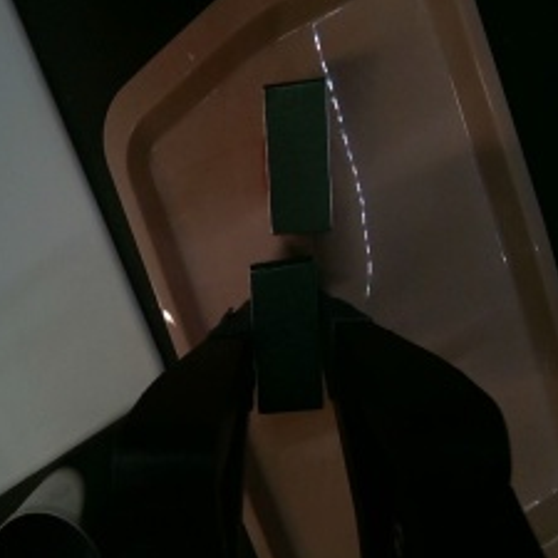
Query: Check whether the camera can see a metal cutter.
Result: no
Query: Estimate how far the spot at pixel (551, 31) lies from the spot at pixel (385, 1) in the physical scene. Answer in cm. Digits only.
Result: 6.6
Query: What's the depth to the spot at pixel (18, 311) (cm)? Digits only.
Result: 17.1
